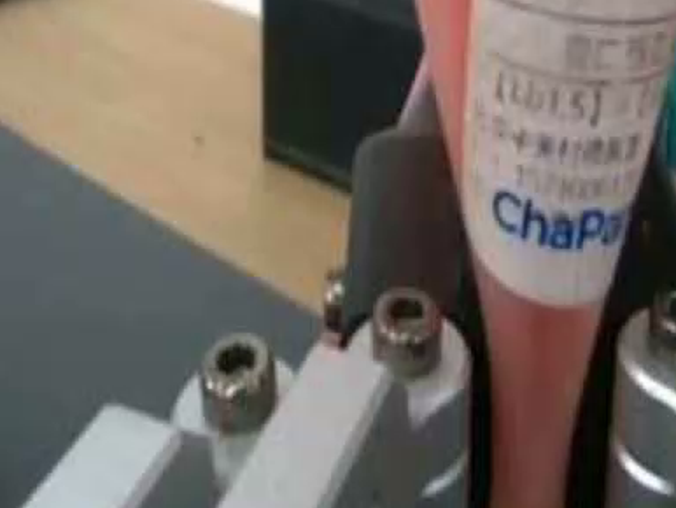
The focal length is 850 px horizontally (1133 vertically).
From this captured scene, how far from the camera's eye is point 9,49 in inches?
25.89

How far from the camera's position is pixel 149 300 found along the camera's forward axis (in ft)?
1.37

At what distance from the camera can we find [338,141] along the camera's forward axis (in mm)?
506

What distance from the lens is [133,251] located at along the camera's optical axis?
17.61 inches

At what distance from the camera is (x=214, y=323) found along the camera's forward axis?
1.330 ft

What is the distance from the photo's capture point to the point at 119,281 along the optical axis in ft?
1.41

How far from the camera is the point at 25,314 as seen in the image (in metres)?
0.41

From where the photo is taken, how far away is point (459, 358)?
0.10 metres

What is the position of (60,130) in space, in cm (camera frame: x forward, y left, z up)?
(55.8, 17.6, 6.0)

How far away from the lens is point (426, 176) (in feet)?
0.40

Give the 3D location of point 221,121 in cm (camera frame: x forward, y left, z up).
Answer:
(57.6, 7.7, 6.7)
